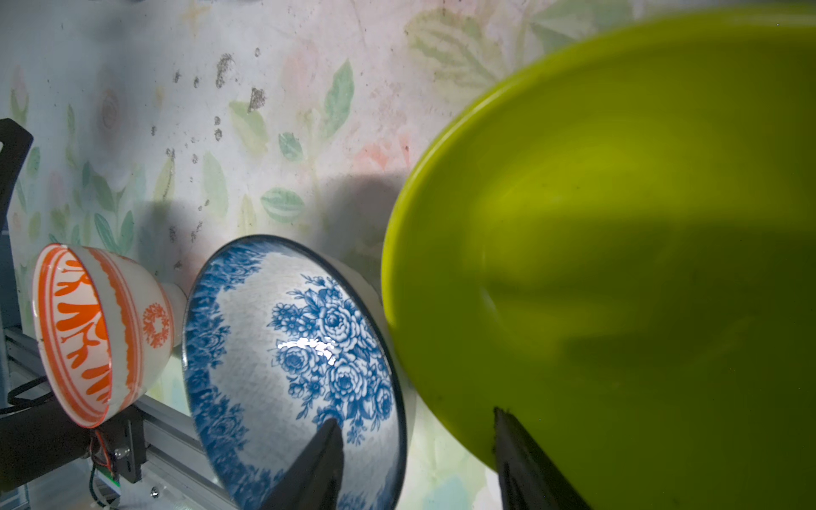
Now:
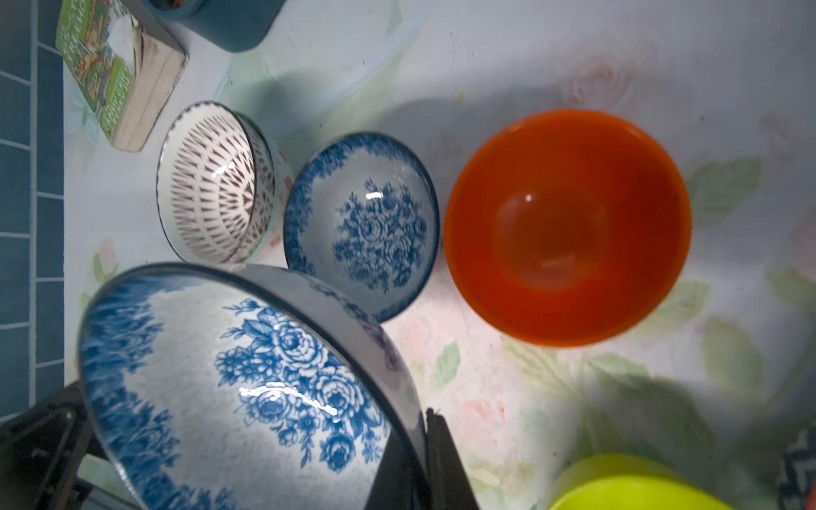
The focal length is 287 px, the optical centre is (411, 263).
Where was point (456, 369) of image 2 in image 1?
[349, 104]
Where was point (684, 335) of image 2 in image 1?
out of view
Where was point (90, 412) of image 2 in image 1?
moved
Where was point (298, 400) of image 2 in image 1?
out of view
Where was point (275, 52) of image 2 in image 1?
out of view
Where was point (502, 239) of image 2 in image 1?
out of view
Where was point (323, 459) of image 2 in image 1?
out of view
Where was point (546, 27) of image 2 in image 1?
out of view
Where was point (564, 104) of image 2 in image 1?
out of view
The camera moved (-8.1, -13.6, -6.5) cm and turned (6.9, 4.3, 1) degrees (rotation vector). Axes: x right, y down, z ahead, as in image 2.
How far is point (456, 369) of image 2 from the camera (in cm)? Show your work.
In image 1: (349, 104)
Lens distortion: small, but non-square pixels can throw off triangulation
Depth ≈ 22.3 cm
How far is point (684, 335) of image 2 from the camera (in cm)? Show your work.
In image 1: out of view, so can't triangulate
Depth ≈ 17.4 cm
